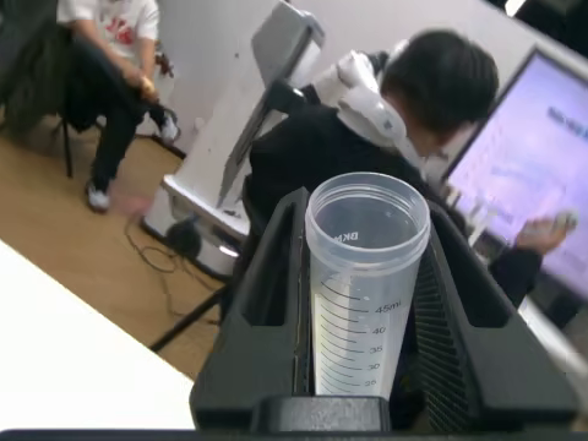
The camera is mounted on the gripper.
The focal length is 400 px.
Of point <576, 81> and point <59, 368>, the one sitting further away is point <576, 81>.
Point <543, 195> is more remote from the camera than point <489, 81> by 173 cm.
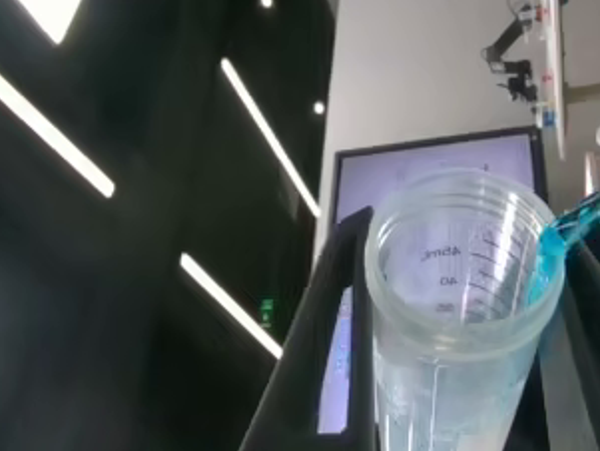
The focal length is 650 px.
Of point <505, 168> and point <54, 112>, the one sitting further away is point <54, 112>.
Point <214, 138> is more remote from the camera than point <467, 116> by 120 cm.
